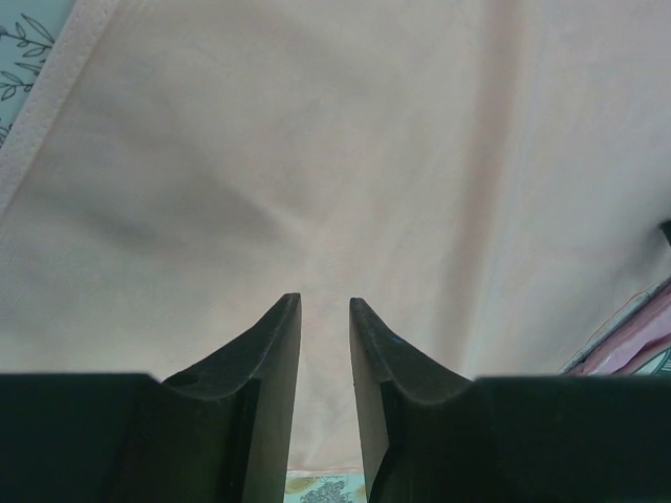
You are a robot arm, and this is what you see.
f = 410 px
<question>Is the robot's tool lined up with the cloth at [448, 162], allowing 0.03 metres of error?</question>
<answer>No.</answer>
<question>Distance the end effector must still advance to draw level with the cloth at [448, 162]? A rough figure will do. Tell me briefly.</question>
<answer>0.07 metres or so.</answer>
